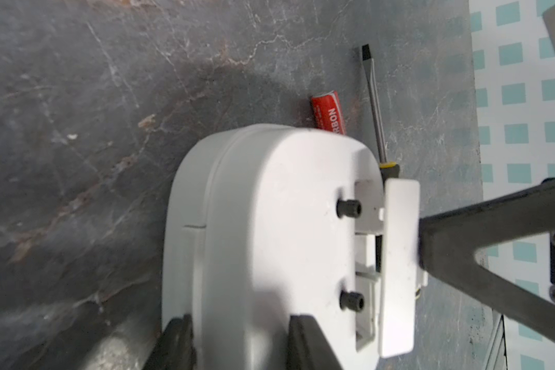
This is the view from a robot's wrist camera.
Aligning the claw with the red battery at (325, 103) in the gripper's frame takes 0.047 metres to the right and 0.024 metres up.
